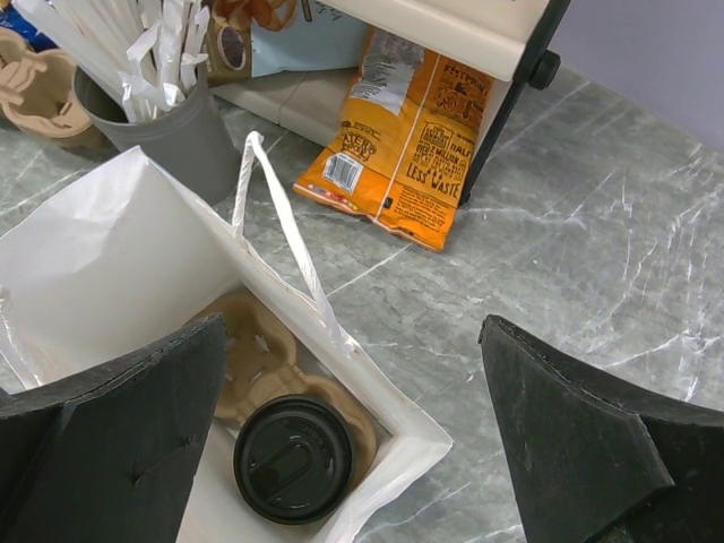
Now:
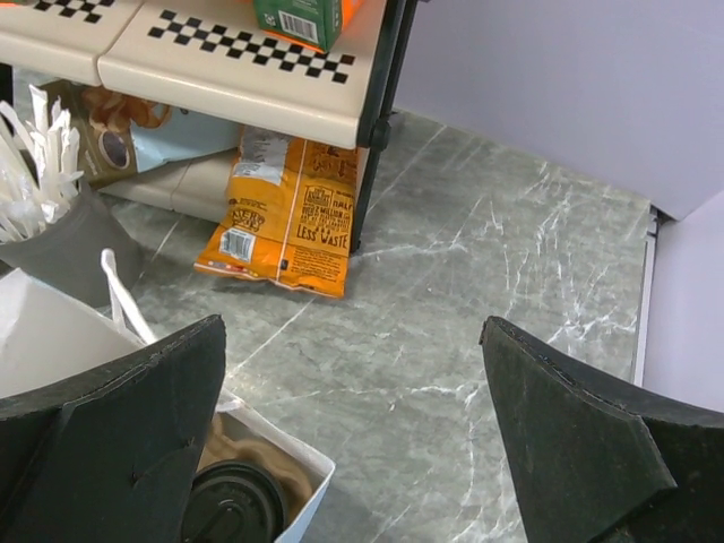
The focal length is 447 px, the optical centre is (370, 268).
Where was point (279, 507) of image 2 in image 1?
[349, 455]
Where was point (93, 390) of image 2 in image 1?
on the gripper
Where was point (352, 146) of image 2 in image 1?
[506, 78]
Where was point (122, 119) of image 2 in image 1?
[245, 16]
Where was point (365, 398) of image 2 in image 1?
[444, 362]
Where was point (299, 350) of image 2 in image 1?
[383, 296]
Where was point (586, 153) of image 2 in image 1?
out of view
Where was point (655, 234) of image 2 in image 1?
out of view
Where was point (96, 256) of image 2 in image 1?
[200, 156]
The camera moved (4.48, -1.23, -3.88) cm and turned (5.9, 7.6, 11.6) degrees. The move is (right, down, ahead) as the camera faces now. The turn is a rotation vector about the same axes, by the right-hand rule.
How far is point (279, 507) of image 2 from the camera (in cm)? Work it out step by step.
In image 1: (349, 455)
Lens distortion: small
Without the rotation = (349, 455) rotated by (-5.9, -7.6, -11.6) degrees = (332, 520)
Shift in x = 332 - 279 = 53 px
Pixels from centre = 332 - 370 = -38 px
Depth = (focal length * move right - pixels from centre * move ahead) / shift = (447 * 4.48 - (-38) * (-3.88)) / 53 = (2002.56 - 147.44) / 53 = 1855.12 / 53 = 35.0 cm
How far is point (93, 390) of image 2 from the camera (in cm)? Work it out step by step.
In image 1: it moves with the camera, so can't triangulate
Depth by eye ~ 8.3 cm
